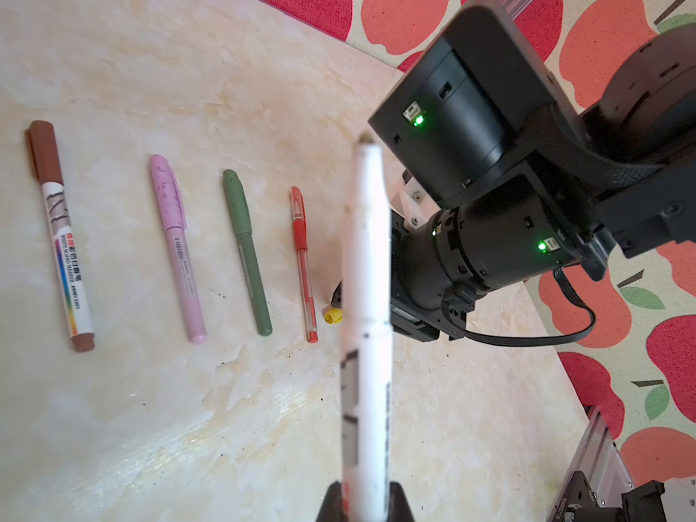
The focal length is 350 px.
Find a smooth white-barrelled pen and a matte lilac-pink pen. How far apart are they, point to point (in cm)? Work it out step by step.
Smooth white-barrelled pen: pixel (365, 320), depth ≈ 6.3 cm
Matte lilac-pink pen: pixel (175, 251), depth ≈ 24.4 cm
Difference in the image plane ≈ 13.7 cm
Depth difference = 24.4 - 6.3 = 18.1 cm
Straight-line distance = √(difference in the image plane² + depth difference²) = √(13.7² + 18.1²) = 22.7 cm
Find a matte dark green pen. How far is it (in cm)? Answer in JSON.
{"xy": [246, 251], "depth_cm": 28.2}
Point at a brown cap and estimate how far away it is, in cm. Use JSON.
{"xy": [46, 154], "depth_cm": 21.5}
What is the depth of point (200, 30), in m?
0.35
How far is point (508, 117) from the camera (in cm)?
14.7
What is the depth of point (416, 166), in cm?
16.4
